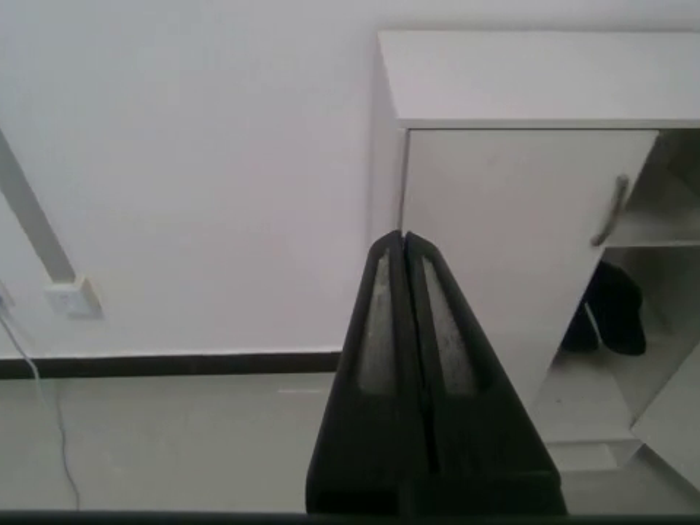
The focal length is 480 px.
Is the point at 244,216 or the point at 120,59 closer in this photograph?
the point at 120,59

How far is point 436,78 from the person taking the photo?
55.7 centimetres

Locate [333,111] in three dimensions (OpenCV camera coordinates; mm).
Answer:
(-27, -252, 801)

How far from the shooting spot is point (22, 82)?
2.502ft

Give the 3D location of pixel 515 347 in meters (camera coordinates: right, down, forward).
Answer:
(0.265, 0.136, 0.750)

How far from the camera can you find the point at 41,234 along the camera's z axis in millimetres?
939

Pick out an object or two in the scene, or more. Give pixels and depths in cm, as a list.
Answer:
- slim vertical handle [614,212]: 55.9 cm
- shelf [671,226]: 73.2 cm

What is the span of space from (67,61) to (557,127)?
2.347ft

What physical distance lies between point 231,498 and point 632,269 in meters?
1.009

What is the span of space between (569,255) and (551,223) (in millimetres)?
68

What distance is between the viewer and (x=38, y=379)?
1.242 m

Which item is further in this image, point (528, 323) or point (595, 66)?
point (528, 323)

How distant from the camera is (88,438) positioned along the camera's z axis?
114.7 cm

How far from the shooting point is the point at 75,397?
1219 mm

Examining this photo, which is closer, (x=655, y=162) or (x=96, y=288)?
(x=655, y=162)

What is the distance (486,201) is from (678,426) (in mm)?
690

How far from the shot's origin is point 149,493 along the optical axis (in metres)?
1.061

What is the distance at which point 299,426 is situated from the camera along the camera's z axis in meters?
1.169
